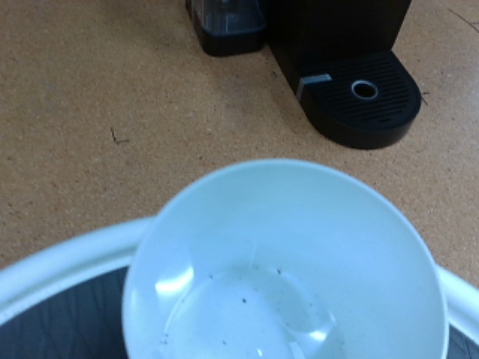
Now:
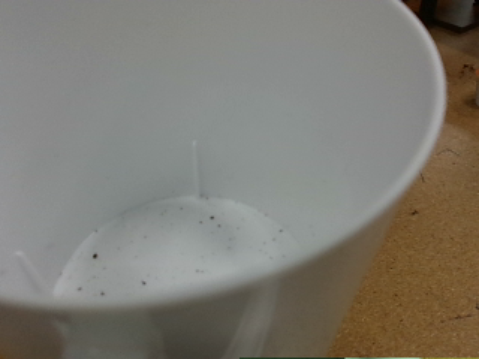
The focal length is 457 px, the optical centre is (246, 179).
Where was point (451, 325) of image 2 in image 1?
out of view
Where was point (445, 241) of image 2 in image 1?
out of view
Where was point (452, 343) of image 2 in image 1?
out of view
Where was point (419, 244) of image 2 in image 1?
out of view
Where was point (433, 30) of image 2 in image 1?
out of view
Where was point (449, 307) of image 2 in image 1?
out of view
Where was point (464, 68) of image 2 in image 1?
out of view
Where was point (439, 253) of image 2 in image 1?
out of view
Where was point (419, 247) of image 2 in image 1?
out of view
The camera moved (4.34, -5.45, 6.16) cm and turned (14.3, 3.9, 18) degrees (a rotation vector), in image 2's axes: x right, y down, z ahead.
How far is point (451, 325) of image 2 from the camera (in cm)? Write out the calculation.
Match in image 1: out of view, so can't triangulate
Depth ≈ 38.4 cm
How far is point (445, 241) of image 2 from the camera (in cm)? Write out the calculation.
Match in image 1: out of view, so can't triangulate
Depth ≈ 45.2 cm
